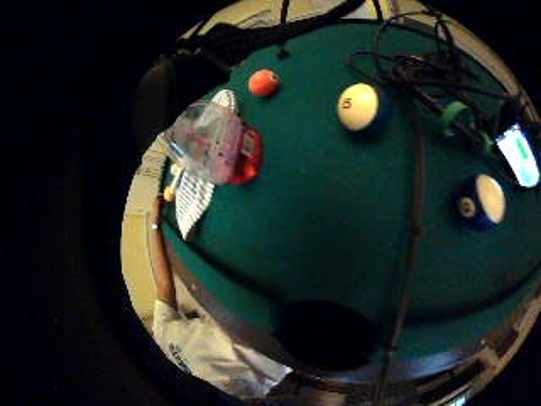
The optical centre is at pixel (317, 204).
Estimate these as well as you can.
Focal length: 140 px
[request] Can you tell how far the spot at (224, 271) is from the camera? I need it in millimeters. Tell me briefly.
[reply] Roughly 180 millimetres from the viewpoint.
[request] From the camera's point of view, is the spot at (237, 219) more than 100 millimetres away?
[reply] yes
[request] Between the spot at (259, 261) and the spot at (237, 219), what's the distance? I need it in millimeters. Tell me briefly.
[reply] roughly 76 millimetres
